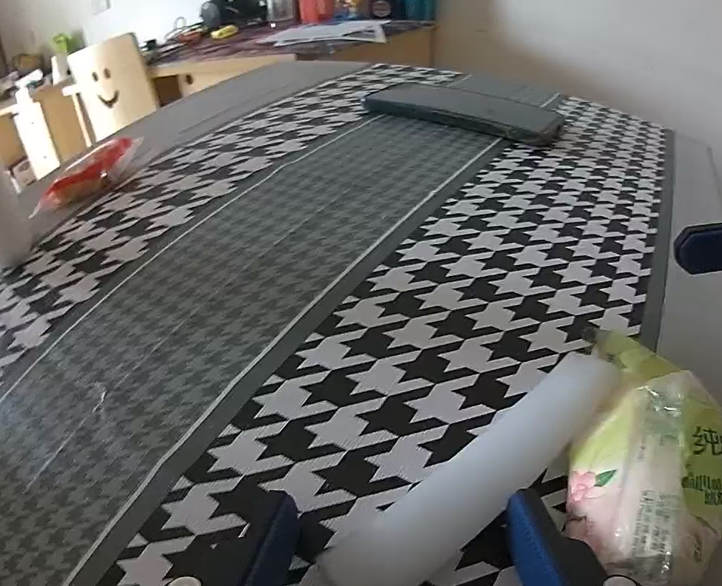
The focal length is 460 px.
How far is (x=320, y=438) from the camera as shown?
0.140 meters

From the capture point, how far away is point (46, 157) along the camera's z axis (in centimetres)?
146.6

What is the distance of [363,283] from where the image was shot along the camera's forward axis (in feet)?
0.649

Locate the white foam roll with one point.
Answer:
[463,487]

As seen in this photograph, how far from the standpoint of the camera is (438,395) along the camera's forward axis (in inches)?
5.89

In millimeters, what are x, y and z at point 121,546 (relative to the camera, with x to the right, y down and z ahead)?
(-78, 74, 112)

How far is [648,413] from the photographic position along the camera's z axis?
0.361 feet

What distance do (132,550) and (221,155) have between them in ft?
0.944

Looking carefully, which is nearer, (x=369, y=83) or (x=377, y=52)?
(x=369, y=83)

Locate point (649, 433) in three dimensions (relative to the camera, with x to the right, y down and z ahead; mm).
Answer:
(82, 37, 106)

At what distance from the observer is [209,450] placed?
139 mm

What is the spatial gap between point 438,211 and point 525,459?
0.503 ft

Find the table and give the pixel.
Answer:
[685, 220]

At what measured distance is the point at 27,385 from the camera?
169 mm

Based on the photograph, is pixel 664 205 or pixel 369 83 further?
pixel 369 83

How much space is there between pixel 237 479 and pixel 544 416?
9.7cm

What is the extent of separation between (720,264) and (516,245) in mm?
101

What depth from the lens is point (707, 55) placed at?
28.68 inches

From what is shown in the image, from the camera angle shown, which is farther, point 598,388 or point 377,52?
point 377,52
